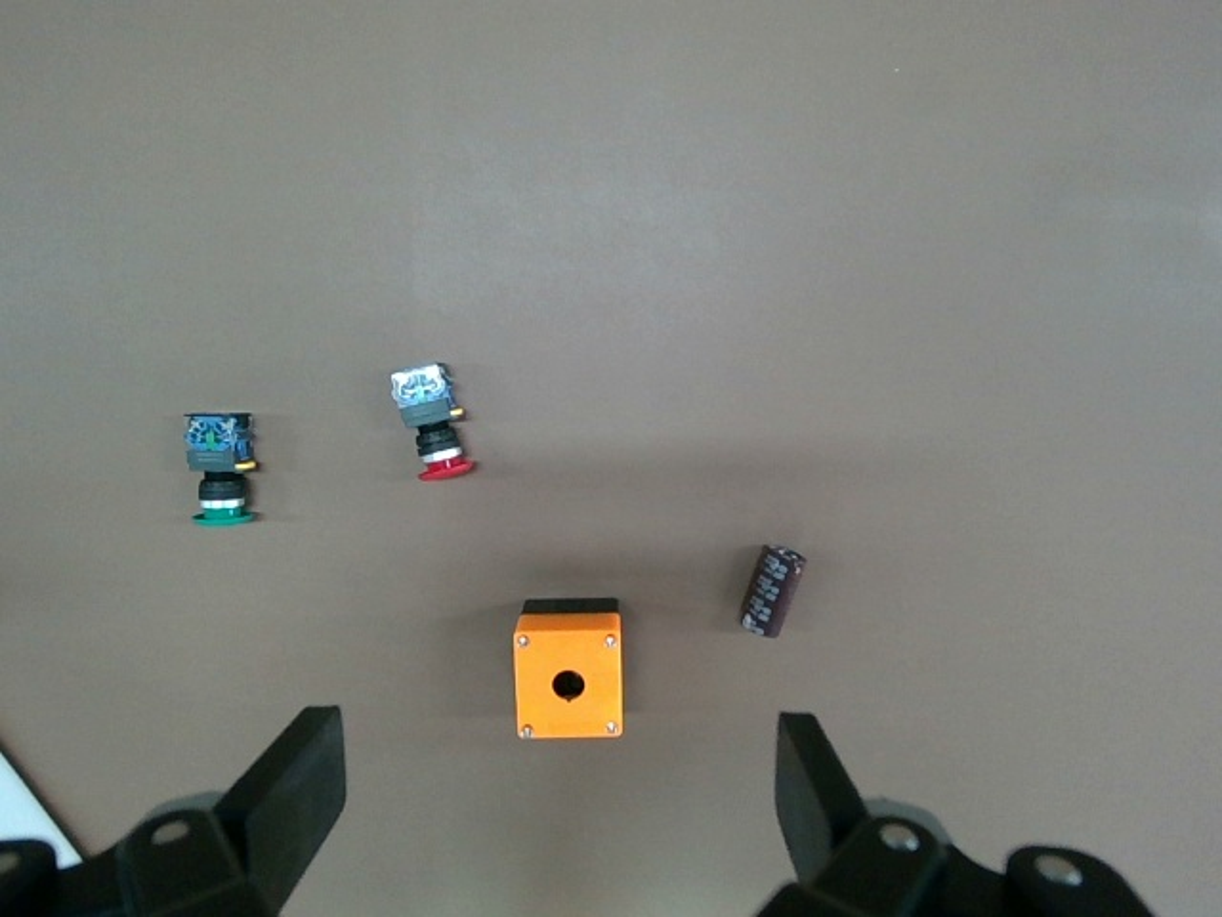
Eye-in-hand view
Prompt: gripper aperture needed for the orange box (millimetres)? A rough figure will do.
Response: 71 mm, roughly.

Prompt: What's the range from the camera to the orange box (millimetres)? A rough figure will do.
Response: Looks like 497 mm.

